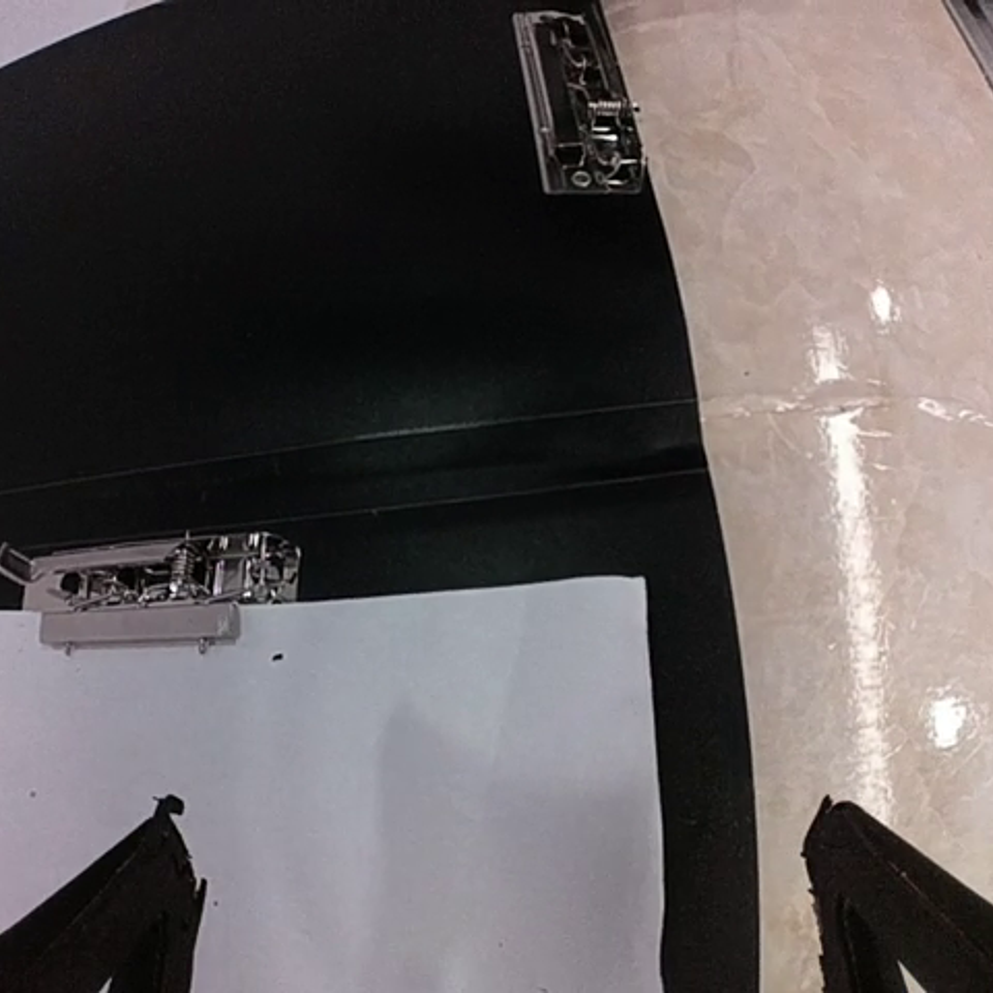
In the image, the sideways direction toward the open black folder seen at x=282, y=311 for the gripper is left.
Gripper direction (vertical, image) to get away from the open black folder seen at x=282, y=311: down.
